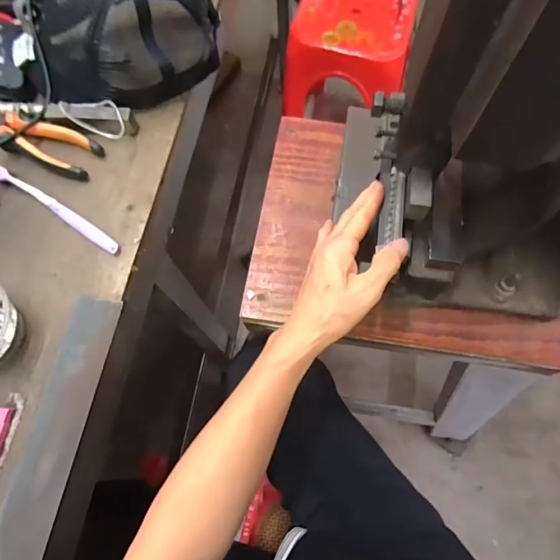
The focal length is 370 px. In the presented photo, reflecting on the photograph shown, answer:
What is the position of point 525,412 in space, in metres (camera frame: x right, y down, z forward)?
(0.669, 0.360, 0.936)

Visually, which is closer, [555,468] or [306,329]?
[306,329]

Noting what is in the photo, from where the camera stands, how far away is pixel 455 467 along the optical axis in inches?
36.85

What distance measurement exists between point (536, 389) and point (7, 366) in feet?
3.700

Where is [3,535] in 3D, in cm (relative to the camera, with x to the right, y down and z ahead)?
(-24.1, 22.6, 33.9)

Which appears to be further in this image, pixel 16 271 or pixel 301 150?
pixel 301 150

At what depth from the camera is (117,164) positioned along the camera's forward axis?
0.492m

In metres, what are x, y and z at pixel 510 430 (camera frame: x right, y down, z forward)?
(0.629, 0.410, 0.938)

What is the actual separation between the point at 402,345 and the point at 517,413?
2.510 ft

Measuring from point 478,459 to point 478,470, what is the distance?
2.8 centimetres

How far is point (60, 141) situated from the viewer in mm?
489

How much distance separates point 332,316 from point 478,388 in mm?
404

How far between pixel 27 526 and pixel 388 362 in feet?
2.884

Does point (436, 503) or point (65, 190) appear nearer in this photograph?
point (65, 190)

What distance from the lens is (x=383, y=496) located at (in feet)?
1.416

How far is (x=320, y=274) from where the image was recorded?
302 millimetres

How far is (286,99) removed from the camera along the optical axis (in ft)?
3.431

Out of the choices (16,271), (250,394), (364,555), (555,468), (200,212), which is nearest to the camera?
(250,394)

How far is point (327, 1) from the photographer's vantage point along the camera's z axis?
95.6cm

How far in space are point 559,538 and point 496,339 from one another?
86.6cm

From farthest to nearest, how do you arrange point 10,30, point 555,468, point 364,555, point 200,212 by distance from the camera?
point 200,212 → point 555,468 → point 10,30 → point 364,555

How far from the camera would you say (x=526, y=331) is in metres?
0.417

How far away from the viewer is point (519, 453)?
0.921 meters
